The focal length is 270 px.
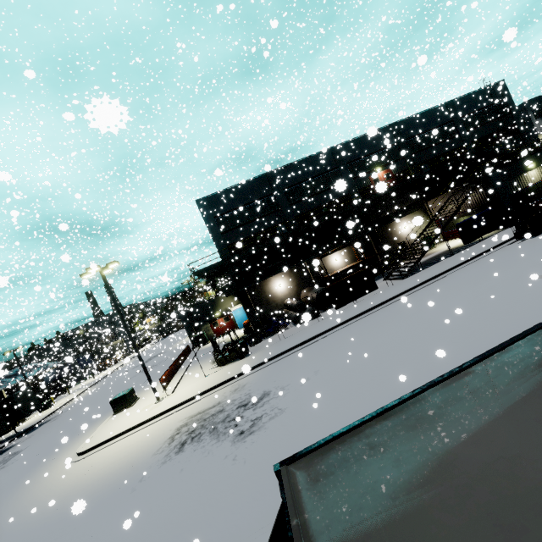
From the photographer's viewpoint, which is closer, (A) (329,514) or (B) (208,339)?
(A) (329,514)

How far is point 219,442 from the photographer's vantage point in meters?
10.5

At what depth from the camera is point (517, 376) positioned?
2.01 meters

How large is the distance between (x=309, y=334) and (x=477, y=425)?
16.9 metres

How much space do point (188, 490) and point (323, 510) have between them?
9.27 meters

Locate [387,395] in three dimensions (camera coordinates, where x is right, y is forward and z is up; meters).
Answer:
(3.80, 8.84, -4.05)

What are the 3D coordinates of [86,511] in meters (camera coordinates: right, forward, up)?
(-6.75, 9.94, -8.80)

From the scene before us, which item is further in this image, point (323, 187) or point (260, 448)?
point (323, 187)

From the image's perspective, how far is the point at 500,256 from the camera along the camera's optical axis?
17625 mm

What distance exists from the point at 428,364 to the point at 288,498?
954cm

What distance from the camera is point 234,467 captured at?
340 inches

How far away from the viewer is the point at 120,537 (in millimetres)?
7852

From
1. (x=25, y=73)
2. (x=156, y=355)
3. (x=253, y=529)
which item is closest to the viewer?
(x=25, y=73)

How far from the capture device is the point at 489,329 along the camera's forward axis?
9.95 metres

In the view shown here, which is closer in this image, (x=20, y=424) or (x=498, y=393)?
(x=498, y=393)

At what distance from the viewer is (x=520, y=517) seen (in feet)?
3.98

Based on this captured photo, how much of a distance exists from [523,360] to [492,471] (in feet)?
3.68

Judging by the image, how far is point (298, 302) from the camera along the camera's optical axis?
23375 mm

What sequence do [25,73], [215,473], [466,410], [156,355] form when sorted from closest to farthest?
1. [466,410]
2. [25,73]
3. [215,473]
4. [156,355]

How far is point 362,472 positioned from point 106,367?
7168cm

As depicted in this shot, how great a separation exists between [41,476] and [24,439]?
59.2 feet

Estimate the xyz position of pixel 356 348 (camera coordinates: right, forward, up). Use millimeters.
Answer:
(4235, 13484, -3856)

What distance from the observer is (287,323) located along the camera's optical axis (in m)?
24.9
